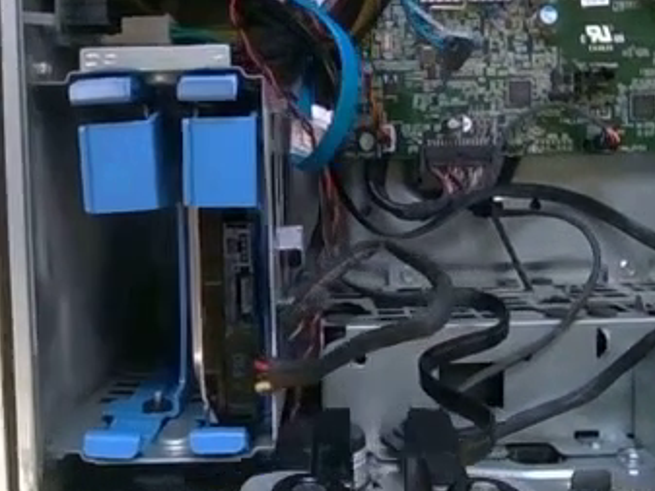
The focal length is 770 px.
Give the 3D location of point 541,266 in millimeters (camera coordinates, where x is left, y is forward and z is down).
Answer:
(-102, 370, 10)

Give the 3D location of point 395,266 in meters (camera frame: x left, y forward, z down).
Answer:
(-0.032, 0.369, 0.010)

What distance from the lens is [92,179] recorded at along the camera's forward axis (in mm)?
222

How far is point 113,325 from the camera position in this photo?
29.9 centimetres

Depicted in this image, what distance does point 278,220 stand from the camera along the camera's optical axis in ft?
0.87

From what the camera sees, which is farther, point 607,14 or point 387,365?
point 607,14

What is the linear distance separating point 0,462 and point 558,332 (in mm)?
286

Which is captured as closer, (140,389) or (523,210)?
(140,389)

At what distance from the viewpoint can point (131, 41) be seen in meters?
0.27

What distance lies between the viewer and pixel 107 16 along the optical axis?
23.7cm

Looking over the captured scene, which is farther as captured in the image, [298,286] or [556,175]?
[556,175]

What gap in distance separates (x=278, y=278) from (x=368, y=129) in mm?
122

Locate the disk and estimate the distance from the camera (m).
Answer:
(236, 292), 0.231 m

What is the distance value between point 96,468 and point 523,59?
0.821ft

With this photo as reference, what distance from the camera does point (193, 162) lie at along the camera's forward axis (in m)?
0.22

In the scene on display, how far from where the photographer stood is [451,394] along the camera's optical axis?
27.2 cm

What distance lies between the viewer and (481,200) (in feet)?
1.13

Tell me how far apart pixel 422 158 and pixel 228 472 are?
6.96 inches
